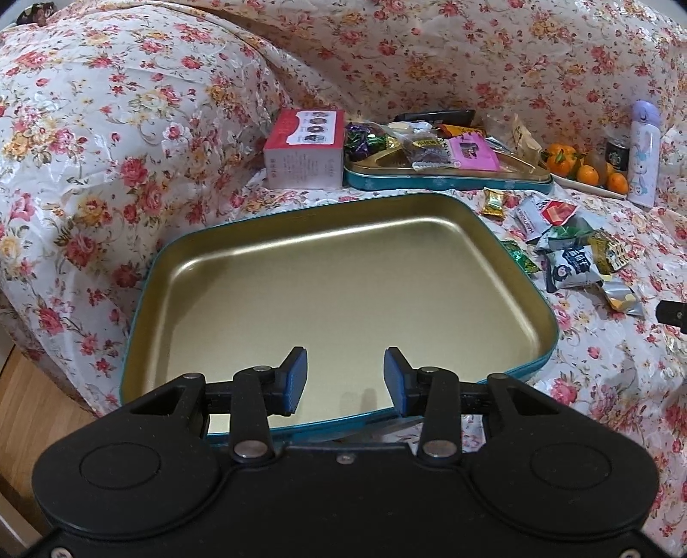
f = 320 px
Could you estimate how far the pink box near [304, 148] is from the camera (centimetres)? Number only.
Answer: 36.2
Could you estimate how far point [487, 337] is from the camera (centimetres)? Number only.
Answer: 23.1
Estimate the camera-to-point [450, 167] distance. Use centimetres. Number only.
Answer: 36.7
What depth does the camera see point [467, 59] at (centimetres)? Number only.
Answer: 38.7
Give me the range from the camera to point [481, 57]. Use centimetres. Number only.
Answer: 38.1
